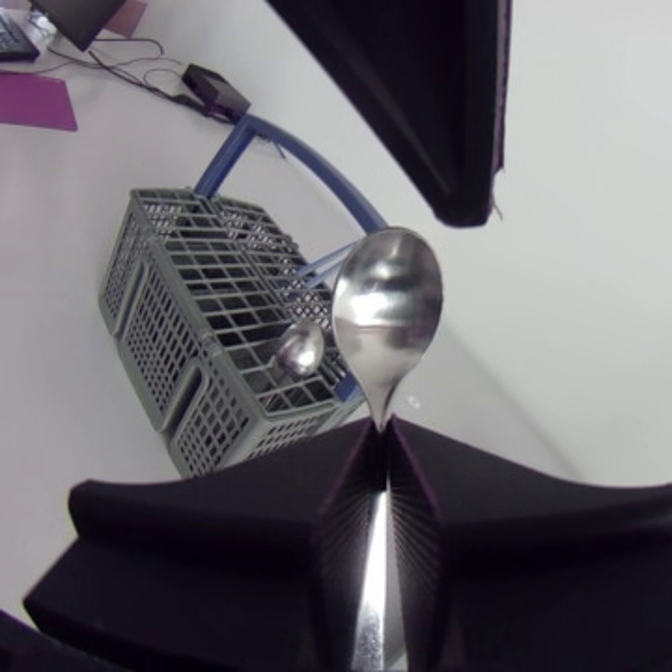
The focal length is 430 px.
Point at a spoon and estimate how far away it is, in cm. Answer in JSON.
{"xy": [389, 320], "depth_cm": 9.6}
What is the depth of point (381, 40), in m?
0.09
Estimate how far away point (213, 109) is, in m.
0.92
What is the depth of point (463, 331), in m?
0.81
